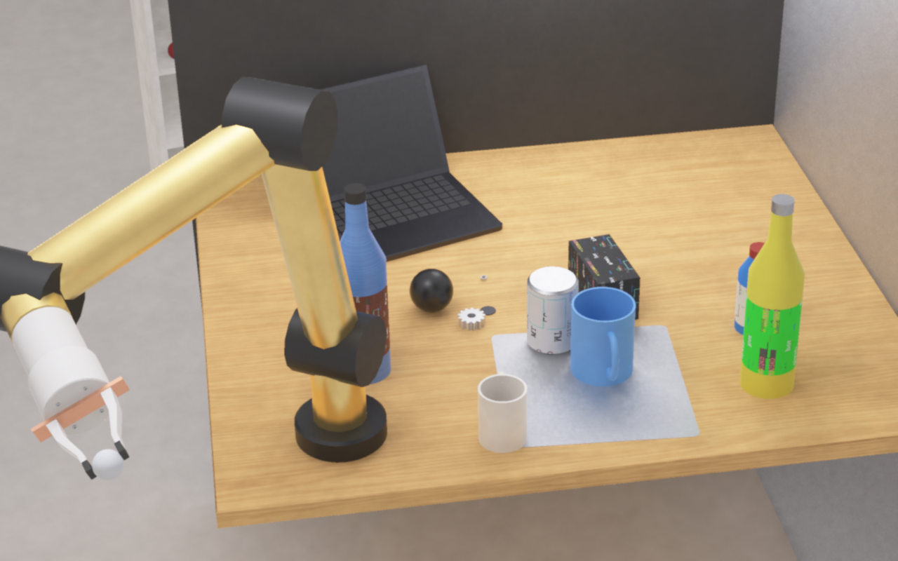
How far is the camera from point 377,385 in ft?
8.578

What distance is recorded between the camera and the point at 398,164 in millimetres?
3079

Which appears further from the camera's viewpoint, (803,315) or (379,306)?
(803,315)

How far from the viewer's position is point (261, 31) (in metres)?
3.020

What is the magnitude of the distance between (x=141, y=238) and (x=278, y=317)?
670 mm

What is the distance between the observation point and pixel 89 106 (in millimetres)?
4988

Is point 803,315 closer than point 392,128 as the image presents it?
Yes

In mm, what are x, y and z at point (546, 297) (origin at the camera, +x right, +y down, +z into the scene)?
(140, 25, 2613)

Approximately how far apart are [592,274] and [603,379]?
19.1cm

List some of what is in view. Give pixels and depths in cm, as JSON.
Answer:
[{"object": "mug", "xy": [602, 336], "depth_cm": 255.4}]

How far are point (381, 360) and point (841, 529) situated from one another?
1045mm

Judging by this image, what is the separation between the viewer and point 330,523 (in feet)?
11.446

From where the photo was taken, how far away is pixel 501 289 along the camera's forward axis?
2.822 m

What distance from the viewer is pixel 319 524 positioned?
137.24 inches

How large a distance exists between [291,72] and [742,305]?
883mm

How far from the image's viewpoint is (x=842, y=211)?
2.944m

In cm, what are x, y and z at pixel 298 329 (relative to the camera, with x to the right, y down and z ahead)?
(-19.7, 6.4, 240.2)
